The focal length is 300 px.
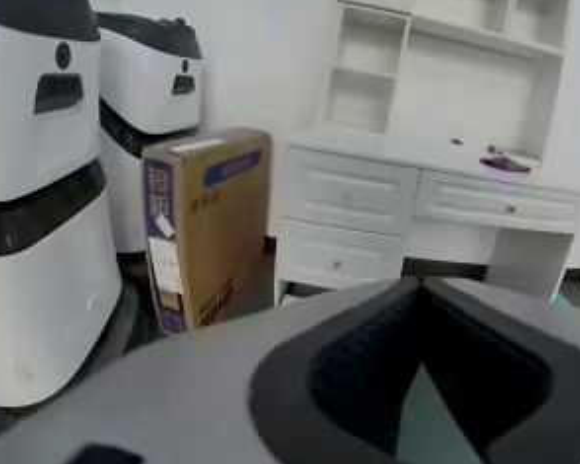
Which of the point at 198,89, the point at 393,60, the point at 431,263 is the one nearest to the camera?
the point at 393,60

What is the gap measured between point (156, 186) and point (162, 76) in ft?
1.351

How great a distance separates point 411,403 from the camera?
3.002 ft

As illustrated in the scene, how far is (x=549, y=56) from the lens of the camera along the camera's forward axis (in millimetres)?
744

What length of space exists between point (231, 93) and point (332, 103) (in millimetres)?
504

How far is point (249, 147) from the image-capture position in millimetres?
1182

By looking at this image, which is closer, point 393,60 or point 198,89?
point 393,60

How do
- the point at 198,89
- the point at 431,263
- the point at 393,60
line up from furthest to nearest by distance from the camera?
the point at 431,263, the point at 198,89, the point at 393,60

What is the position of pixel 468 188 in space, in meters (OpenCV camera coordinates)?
(0.488, -0.101, 0.732)

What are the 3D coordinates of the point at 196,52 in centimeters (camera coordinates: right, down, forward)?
(-44.0, -69.9, 115.9)

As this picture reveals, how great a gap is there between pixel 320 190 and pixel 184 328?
0.689m

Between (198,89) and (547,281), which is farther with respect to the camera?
(198,89)

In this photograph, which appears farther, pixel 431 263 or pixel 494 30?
pixel 431 263

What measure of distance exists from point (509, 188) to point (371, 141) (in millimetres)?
480

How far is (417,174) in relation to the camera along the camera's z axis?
0.758 metres

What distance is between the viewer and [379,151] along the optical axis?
2.729ft

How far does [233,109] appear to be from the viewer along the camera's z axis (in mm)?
1416

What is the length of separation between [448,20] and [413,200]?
28.27 inches

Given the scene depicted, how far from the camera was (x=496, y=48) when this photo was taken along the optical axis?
0.897m

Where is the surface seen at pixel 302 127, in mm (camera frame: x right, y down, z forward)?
(41, -471, 1351)

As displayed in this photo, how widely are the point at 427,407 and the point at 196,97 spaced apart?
144.0 centimetres

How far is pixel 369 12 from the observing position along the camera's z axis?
0.892 metres

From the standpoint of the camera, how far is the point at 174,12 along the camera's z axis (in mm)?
1318
